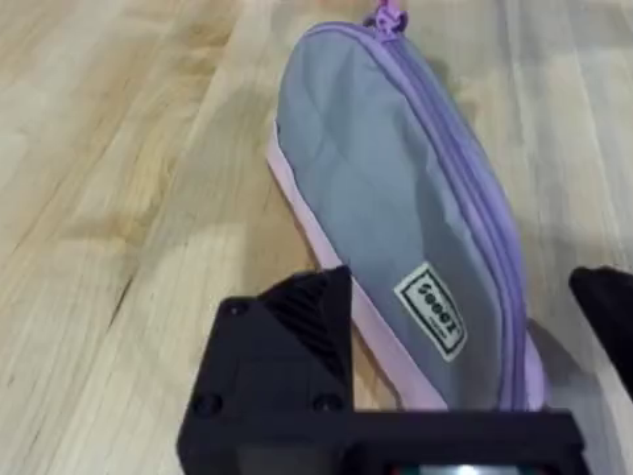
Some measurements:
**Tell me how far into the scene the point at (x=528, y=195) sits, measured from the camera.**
Maybe 11.9 in.

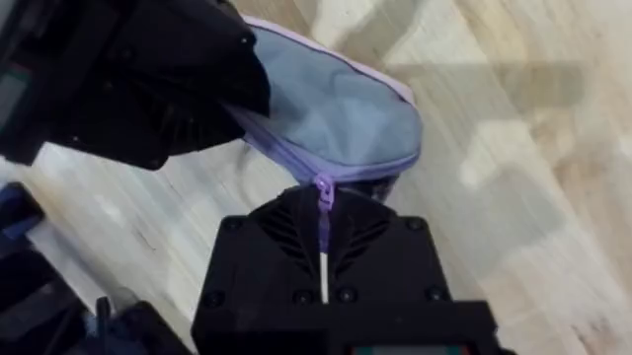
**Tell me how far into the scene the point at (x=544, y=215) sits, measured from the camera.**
Maybe 11.1 in.

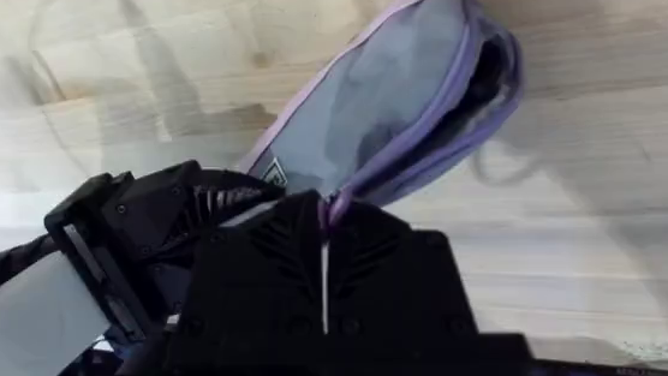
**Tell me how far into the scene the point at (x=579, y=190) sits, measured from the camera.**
Maybe 11.6 in.

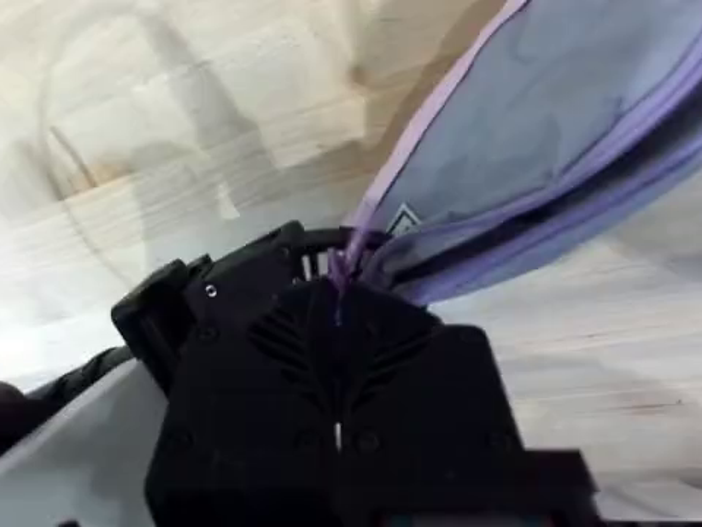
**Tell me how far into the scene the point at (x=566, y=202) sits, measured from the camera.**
Maybe 7.4 in.

